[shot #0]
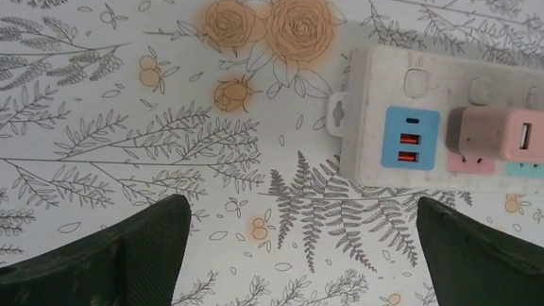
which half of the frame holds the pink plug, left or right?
right

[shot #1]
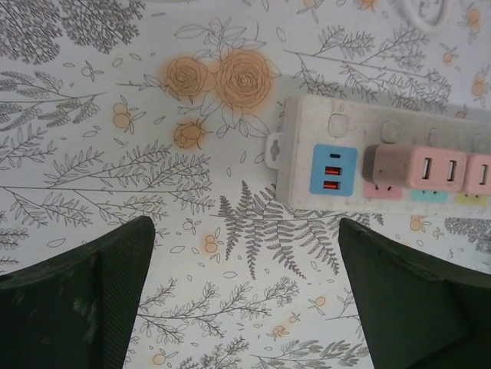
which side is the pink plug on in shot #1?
right

